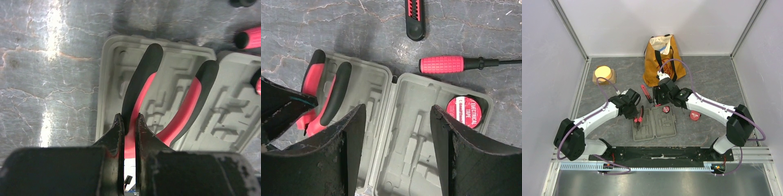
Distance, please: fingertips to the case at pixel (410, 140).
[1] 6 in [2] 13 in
[1] 6 in

